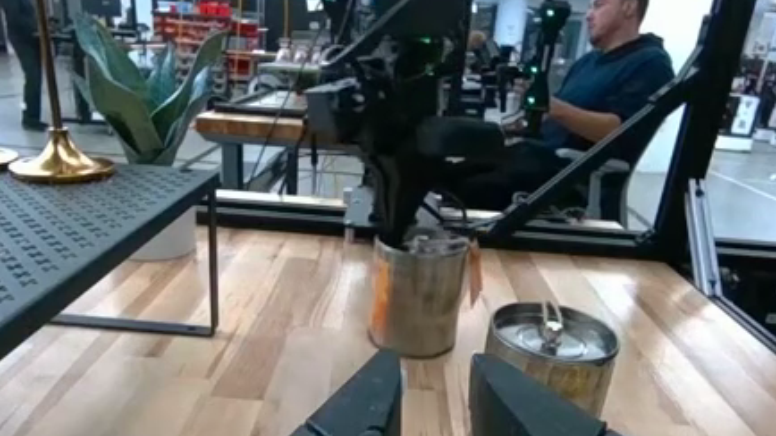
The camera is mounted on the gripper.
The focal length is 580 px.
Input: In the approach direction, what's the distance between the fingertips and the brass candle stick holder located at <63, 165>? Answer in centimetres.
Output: 32.9 cm
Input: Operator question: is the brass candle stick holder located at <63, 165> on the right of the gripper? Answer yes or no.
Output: No
